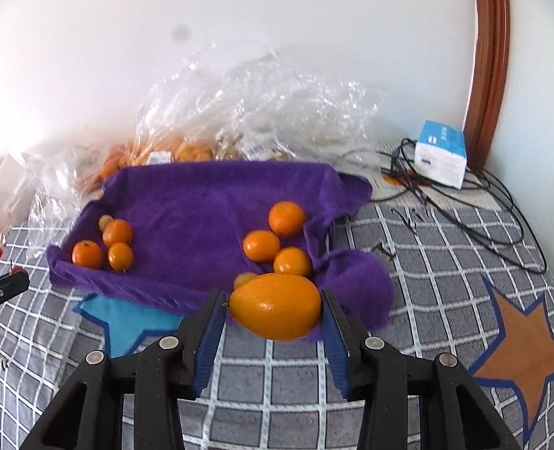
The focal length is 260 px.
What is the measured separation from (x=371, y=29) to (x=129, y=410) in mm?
608

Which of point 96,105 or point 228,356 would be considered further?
point 96,105

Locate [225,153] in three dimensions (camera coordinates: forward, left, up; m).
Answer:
(0.374, 0.079, 0.109)

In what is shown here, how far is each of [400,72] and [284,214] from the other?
37.4cm

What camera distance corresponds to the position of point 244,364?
184 mm

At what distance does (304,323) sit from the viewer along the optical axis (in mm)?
101

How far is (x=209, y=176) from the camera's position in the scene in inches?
13.80

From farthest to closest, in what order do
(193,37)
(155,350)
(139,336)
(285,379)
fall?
(193,37) → (139,336) → (285,379) → (155,350)

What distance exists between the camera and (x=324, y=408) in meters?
0.153

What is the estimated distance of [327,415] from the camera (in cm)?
14.9

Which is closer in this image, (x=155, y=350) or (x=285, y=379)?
(x=155, y=350)

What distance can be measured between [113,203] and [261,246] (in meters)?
0.251

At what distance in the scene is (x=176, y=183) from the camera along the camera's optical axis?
1.169 ft

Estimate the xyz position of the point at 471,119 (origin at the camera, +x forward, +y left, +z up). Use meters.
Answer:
(0.397, -0.423, 0.231)

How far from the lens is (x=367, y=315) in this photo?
0.184 meters

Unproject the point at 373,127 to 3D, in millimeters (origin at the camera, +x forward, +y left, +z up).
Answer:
(452, -192, 194)

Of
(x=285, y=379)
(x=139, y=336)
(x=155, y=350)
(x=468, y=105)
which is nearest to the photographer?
(x=155, y=350)

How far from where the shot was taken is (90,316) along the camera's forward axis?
0.213 m

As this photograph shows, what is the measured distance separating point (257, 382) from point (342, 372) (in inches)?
5.25

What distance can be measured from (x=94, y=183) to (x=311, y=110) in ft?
1.262

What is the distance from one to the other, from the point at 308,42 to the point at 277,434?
0.517m

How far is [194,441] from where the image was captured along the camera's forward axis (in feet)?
0.433
